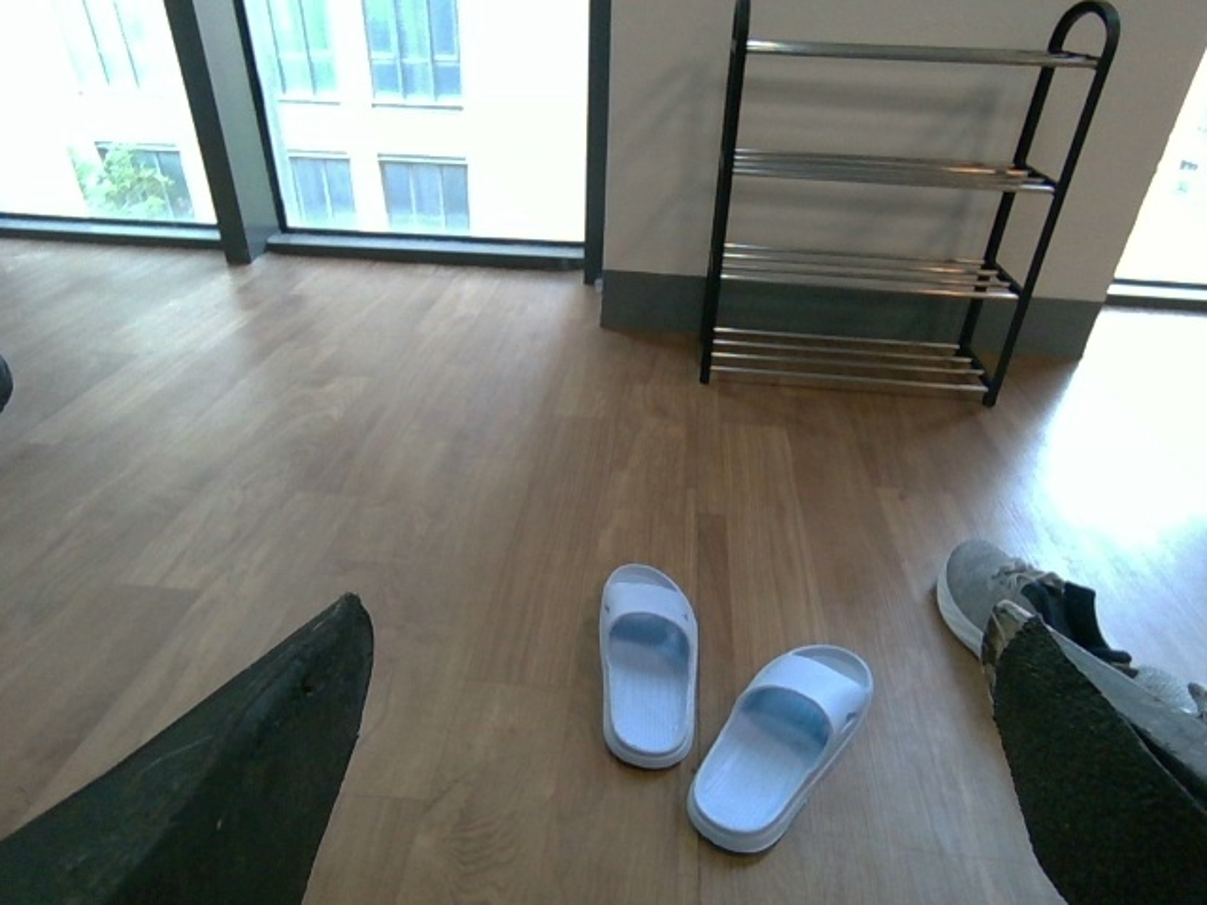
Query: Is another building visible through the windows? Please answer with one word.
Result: Yes
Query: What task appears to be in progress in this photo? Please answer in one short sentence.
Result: The gripper appears to be tidying footwear from the floor, probably to place it on the rack.
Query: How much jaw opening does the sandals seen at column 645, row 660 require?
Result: About 8.7 cm
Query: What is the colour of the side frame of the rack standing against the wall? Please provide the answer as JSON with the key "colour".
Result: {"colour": "black"}
